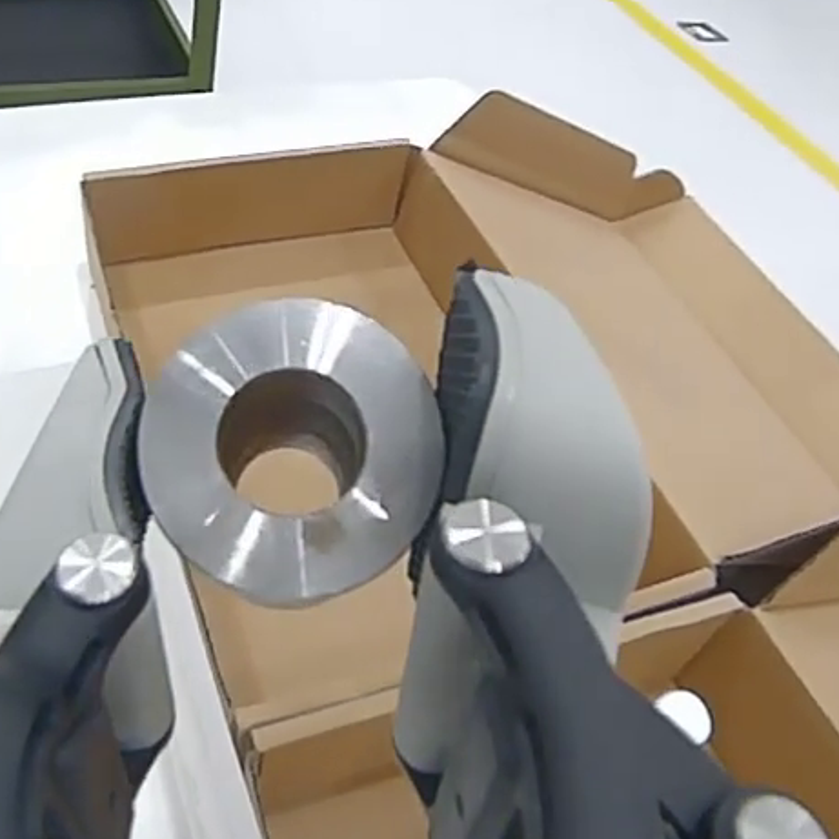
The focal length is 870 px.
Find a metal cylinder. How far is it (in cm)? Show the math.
Pixel: (315, 377)
Endpoints: (196, 335), (389, 566)
Apparent size = √((389 - 196)² + (566 - 335)²) = 301 px
True size ≈ 3.8 cm
Depth = focal length · true size / apparent size = 870 · 3.8 / 301 = 11.0 cm
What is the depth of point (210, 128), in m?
0.661
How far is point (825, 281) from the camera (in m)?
1.693
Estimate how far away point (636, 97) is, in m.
2.142
